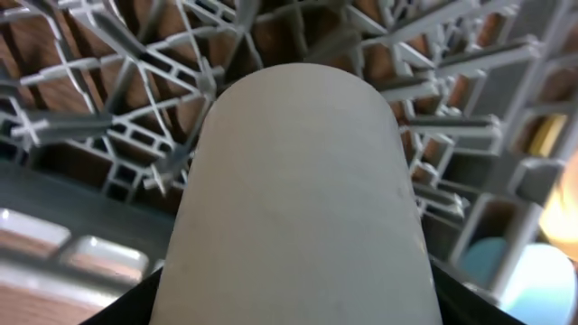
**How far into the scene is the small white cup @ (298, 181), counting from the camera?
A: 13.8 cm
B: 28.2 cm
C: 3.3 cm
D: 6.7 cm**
D

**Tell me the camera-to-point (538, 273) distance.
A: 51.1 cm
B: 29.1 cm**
B

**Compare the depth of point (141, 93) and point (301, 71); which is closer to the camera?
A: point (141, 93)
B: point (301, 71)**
B

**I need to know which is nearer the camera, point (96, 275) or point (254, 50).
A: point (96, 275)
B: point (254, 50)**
A

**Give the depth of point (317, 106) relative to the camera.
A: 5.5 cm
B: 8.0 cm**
B

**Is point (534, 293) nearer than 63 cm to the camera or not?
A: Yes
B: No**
A

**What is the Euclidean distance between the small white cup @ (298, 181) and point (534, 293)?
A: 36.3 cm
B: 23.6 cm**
A

